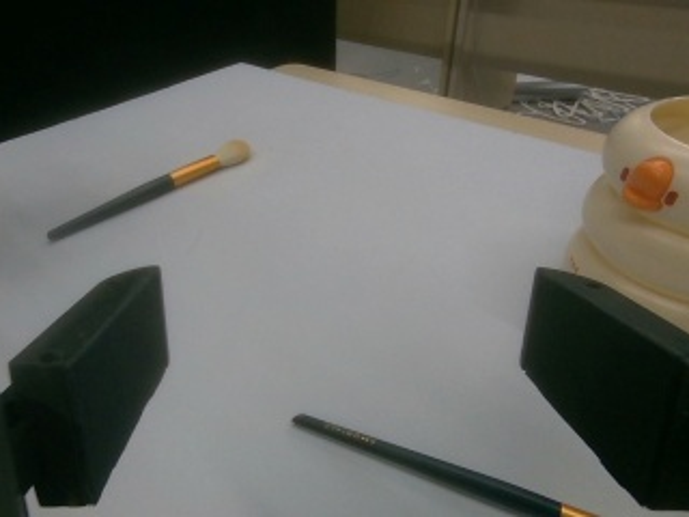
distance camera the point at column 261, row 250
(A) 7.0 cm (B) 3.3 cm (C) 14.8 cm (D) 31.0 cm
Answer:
(D)
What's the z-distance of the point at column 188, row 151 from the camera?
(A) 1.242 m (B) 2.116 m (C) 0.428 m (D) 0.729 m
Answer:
(C)
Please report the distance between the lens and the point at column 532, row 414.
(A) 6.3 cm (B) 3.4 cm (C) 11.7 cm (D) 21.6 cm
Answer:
(D)
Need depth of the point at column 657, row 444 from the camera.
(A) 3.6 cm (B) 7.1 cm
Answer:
(B)
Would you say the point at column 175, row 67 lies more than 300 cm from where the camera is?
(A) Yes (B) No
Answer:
(B)
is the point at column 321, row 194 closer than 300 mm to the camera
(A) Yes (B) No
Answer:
(B)
